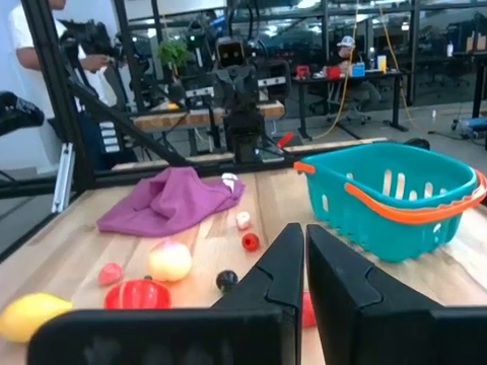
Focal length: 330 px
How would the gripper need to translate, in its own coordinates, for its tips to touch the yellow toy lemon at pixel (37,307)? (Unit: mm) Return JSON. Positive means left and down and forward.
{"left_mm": 248, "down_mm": 171, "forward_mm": 157}
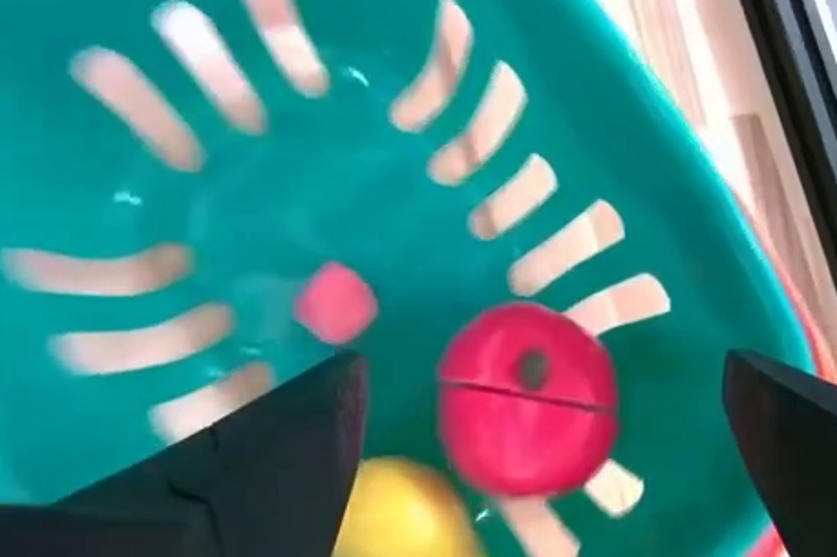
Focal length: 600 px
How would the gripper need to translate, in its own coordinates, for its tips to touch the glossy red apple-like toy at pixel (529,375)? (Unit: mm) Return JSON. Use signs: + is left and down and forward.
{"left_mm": 4, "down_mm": 34, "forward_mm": 57}
